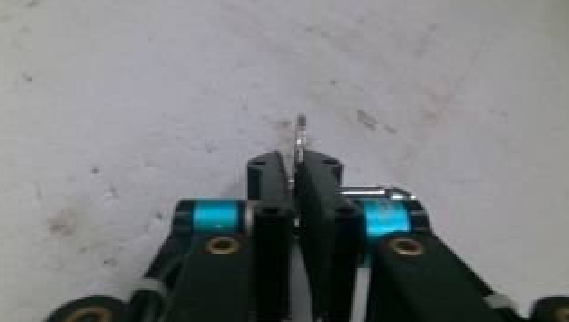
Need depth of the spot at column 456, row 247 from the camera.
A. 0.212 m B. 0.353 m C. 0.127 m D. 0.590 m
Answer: C.
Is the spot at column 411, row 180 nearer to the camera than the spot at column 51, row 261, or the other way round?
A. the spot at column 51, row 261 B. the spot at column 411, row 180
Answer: A.
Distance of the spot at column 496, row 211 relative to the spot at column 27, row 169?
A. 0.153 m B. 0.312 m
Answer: A.
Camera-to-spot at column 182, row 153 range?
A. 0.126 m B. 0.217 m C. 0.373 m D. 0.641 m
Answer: A.
